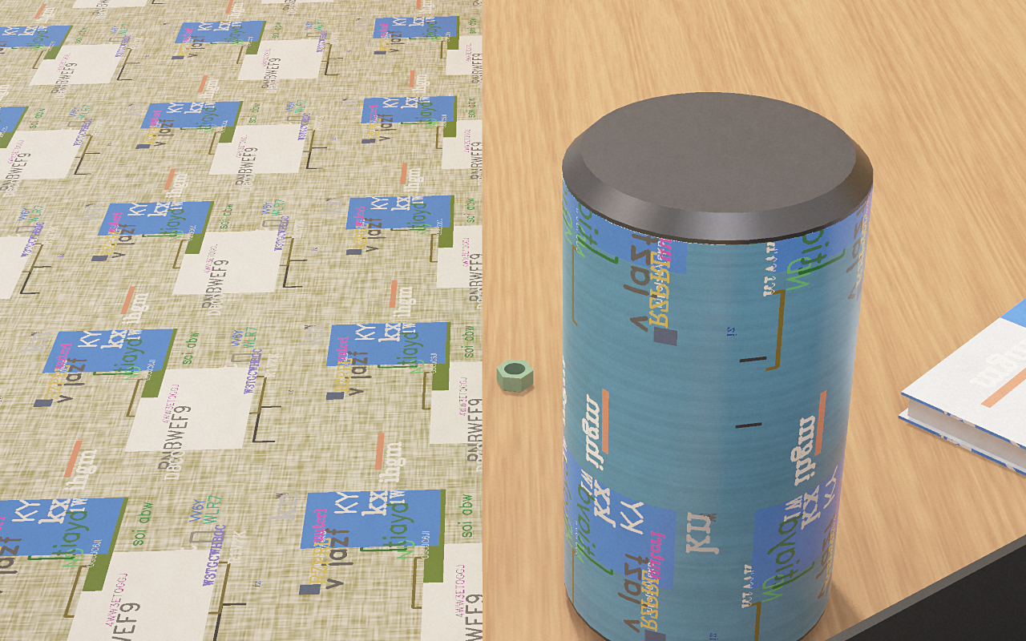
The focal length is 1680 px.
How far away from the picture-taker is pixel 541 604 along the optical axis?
41.6 cm

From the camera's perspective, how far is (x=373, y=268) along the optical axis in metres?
2.204

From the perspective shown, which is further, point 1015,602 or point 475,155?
point 475,155

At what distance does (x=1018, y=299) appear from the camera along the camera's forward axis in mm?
535

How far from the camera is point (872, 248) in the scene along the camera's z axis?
0.565 meters

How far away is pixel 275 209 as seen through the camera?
234.9cm

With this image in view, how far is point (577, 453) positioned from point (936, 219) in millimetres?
248

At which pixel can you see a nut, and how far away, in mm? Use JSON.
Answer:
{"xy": [515, 375], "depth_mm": 494}

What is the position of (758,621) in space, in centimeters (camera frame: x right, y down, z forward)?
(5.6, 6.9, 38.5)

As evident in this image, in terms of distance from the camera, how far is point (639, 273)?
341 millimetres

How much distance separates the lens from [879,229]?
57.6 centimetres

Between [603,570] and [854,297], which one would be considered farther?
[603,570]

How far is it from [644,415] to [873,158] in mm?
296

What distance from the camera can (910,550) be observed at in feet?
1.416

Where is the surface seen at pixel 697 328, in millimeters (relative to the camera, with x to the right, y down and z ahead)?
(38, 2, 342)

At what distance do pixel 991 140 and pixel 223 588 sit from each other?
118.5 centimetres

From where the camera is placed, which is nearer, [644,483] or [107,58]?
[644,483]

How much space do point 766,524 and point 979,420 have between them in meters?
0.120
